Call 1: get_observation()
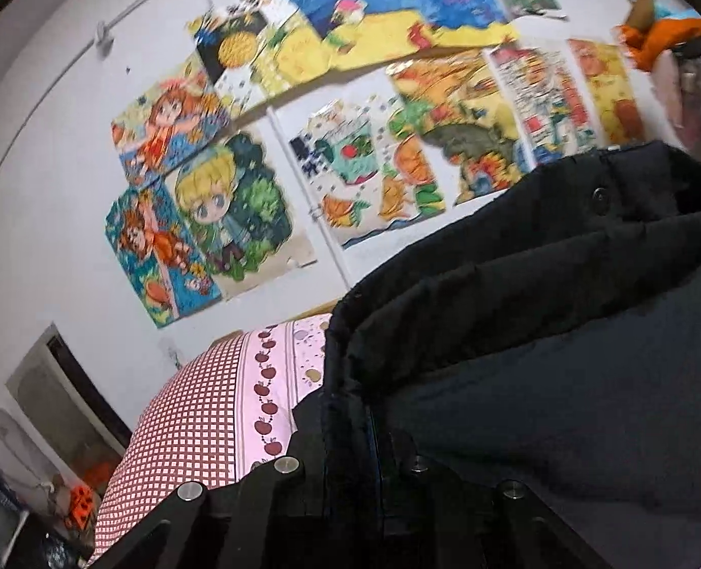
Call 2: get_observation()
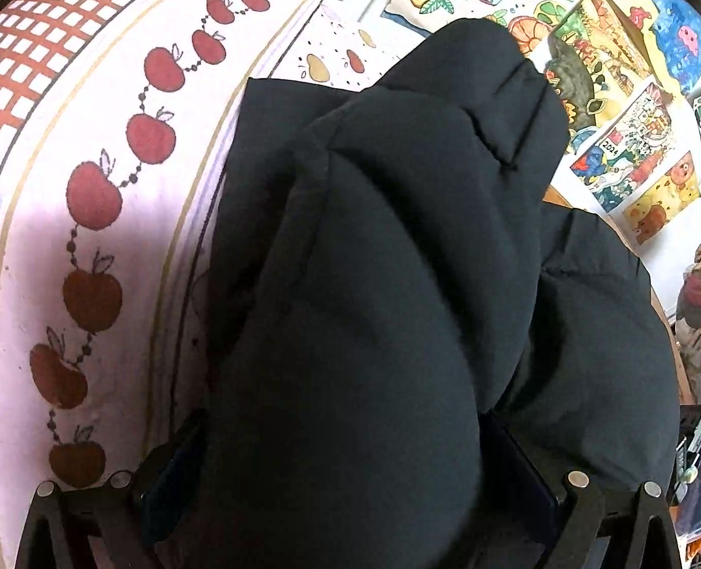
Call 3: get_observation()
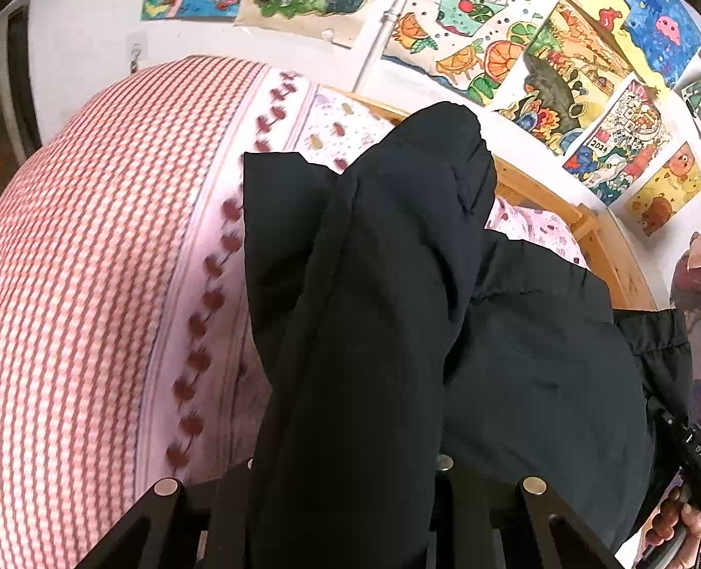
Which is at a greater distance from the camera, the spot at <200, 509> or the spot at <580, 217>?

The spot at <580, 217>

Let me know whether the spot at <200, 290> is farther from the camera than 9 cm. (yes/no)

Yes

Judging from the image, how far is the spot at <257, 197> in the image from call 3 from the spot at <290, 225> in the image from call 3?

2.8 cm

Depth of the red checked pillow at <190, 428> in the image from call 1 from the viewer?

28.7 cm

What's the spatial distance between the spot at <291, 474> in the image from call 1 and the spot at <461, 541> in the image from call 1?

4.6 cm

